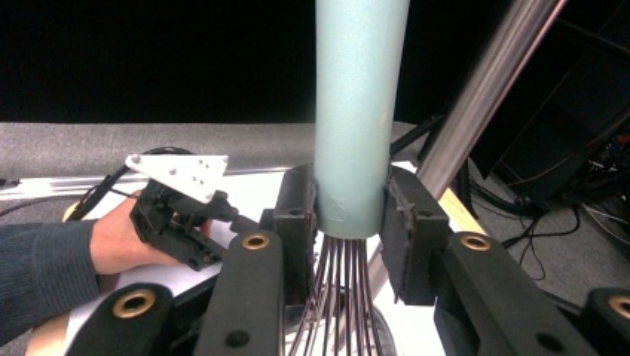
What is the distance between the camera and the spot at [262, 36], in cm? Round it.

about 114 centimeters

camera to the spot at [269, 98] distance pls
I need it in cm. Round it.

about 135 centimeters

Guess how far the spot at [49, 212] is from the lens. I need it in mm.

about 1107 millimeters

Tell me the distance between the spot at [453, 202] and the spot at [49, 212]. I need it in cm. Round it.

about 128 centimeters

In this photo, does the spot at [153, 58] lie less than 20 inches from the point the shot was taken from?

no

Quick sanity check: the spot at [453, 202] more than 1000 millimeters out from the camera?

no

